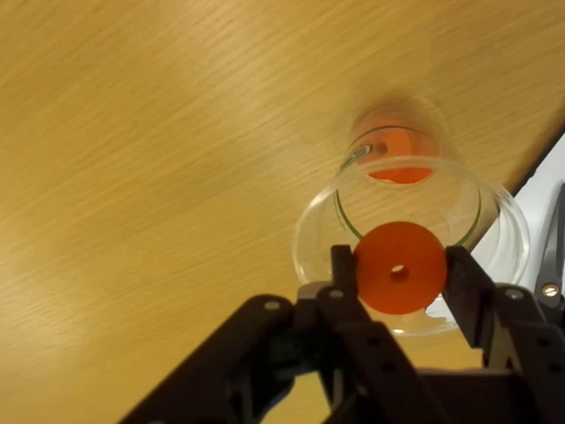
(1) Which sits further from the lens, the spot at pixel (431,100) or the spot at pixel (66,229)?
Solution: The spot at pixel (66,229).
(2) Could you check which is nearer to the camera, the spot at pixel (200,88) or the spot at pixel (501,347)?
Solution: The spot at pixel (501,347).
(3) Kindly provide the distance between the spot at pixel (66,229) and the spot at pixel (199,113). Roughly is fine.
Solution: 0.16 meters.
